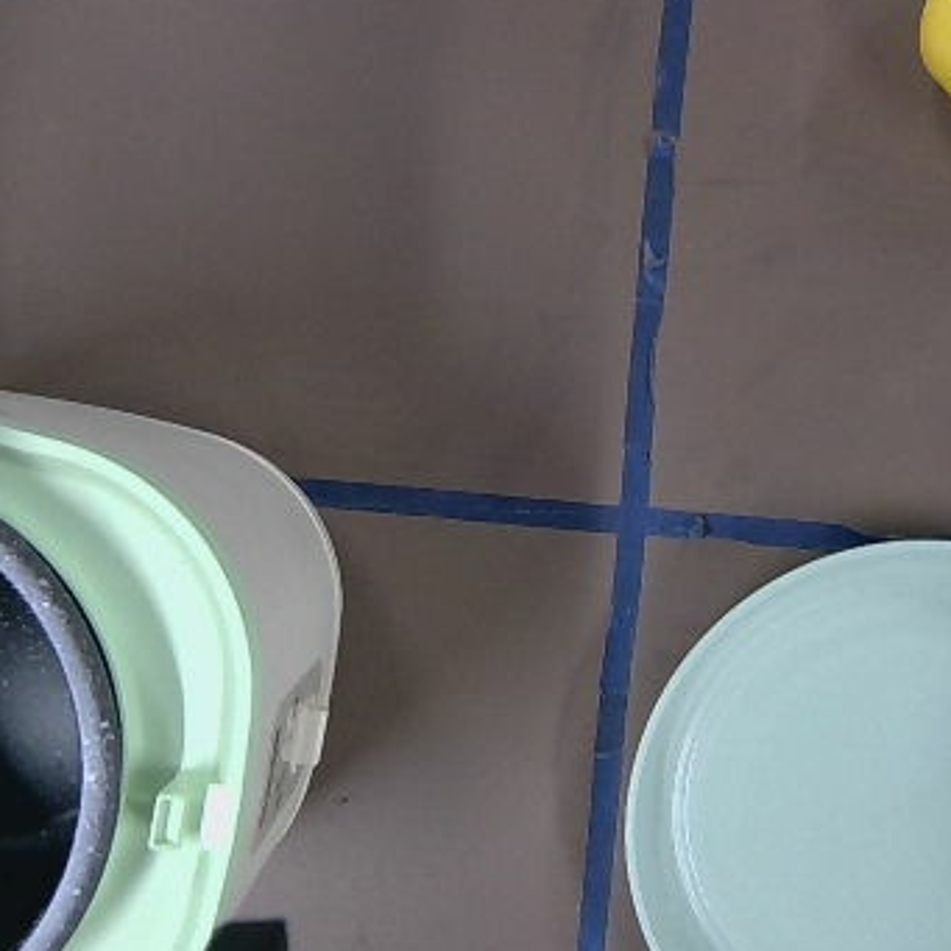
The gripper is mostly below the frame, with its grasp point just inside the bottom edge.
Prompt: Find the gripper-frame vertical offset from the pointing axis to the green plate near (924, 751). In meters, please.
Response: 0.067 m down

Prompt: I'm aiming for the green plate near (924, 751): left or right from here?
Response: right

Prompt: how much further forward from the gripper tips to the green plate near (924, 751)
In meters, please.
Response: around 0.288 m

